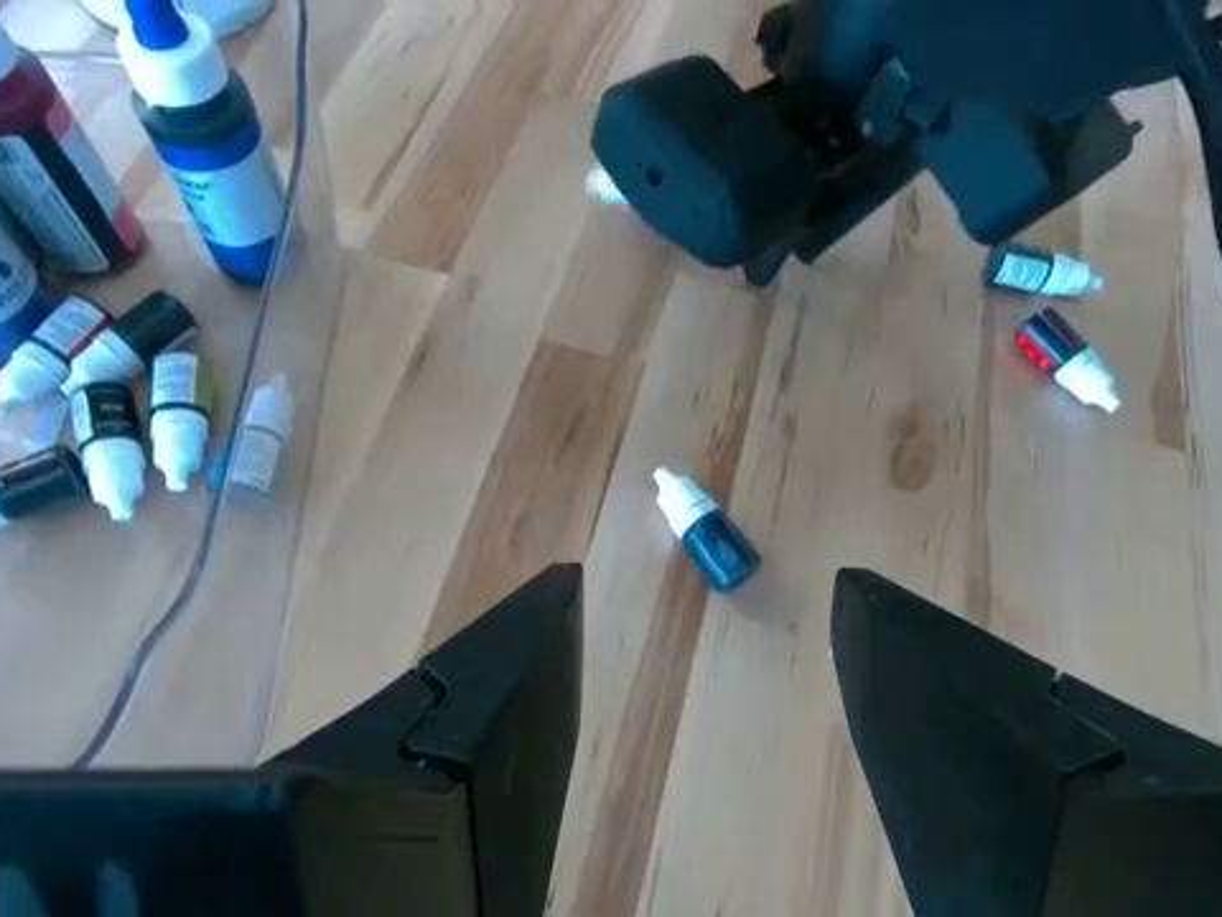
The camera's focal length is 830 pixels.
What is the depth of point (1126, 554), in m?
0.31
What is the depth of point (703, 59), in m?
0.26
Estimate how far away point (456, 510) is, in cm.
29.4
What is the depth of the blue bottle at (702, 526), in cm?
30.1
